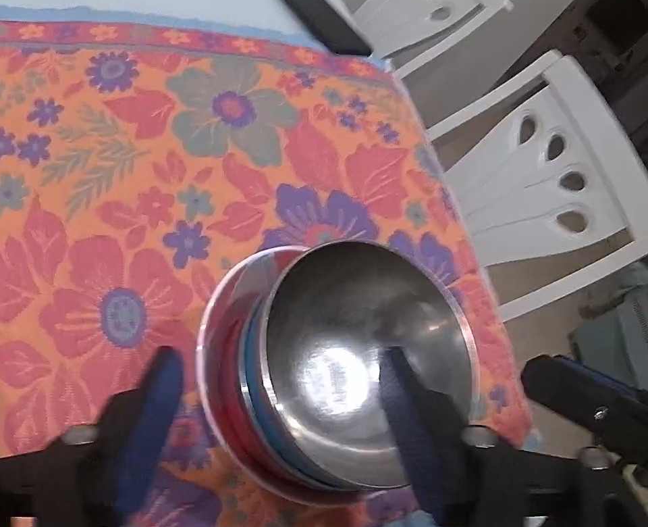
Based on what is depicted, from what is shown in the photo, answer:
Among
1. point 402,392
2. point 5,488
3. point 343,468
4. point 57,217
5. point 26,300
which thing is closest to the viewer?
point 5,488

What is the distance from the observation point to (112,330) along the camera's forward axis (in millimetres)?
222

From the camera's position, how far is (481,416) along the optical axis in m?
0.324

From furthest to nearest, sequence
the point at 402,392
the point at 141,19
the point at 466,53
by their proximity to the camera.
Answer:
the point at 466,53
the point at 141,19
the point at 402,392

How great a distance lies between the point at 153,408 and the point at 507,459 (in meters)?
0.083

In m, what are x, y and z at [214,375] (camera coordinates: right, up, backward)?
(-0.047, -0.050, -0.175)

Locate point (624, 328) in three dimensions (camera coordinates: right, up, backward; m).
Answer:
(1.406, -0.306, -1.540)

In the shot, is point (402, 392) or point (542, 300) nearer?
point (402, 392)

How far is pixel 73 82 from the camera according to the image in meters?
0.276

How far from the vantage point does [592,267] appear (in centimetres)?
52.5

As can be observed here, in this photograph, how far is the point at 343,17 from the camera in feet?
1.693

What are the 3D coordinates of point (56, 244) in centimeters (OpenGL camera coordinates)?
(-16.9, 1.1, -22.4)

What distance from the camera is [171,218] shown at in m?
0.271

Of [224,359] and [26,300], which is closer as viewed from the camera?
[224,359]

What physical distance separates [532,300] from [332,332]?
1.606ft

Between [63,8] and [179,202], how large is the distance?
27.6cm

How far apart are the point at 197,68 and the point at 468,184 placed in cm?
50.0

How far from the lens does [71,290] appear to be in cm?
21.8

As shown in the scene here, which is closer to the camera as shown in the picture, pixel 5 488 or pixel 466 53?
pixel 5 488

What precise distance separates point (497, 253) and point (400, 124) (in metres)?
0.306

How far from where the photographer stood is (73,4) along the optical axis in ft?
1.041

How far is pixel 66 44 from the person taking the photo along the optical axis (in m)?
0.289

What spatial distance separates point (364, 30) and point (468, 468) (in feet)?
3.077
